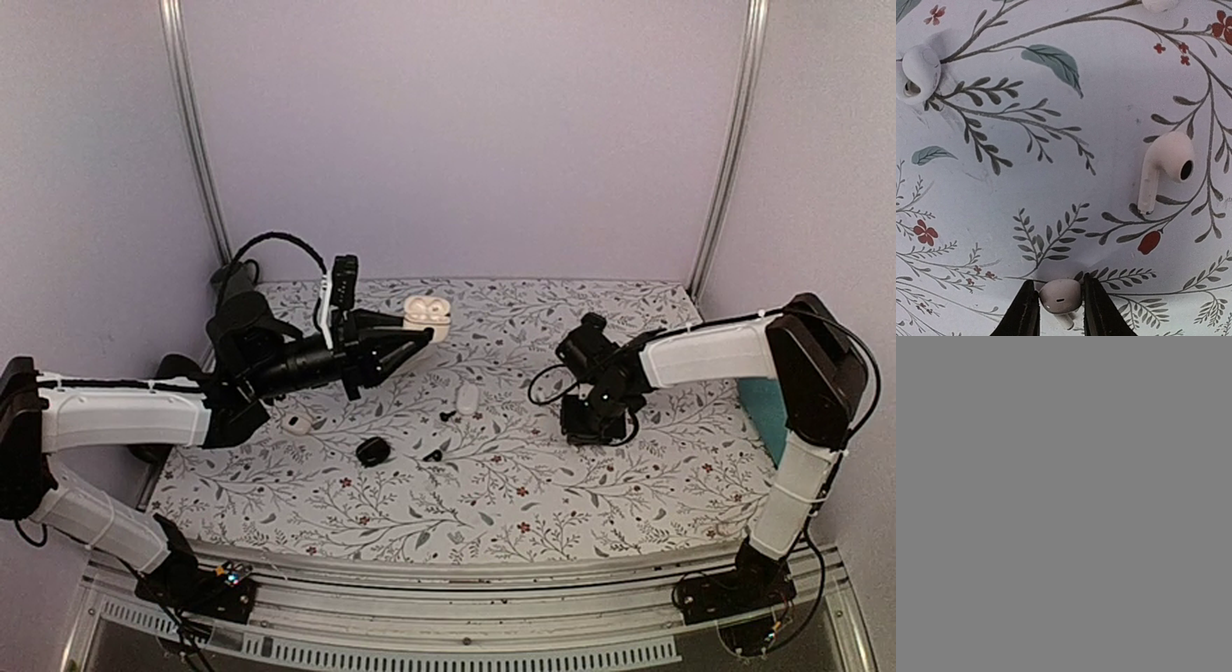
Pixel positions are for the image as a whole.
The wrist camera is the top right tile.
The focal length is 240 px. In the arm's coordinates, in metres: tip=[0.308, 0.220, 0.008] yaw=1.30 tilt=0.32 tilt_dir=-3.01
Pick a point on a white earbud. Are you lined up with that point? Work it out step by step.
White earbud: at (1062, 295)
Going straight down, the gripper lands at: (1061, 288)
Gap right in the image ~ 0.000 m
Gap up in the image ~ 0.000 m
Image right, in the arm's axes = (cos(yaw), sin(yaw)) = (cos(1.30), sin(1.30)) = (0.267, 0.964)
Image up, in the arm's axes = (-sin(yaw), cos(yaw)) = (-0.964, 0.267)
Move = gap right * image right + gap up * image up = 0.000 * (0.267, 0.964) + 0.000 * (-0.964, 0.267) = (0.000, 0.000) m
Target = tip + move = (0.308, 0.220) + (0.000, 0.000) = (0.308, 0.220) m
Distance to move = sqrt(0.000**2 + 0.000**2) = 0.000 m
Lined up (within 0.02 m)? 0.000 < 0.02, so yes
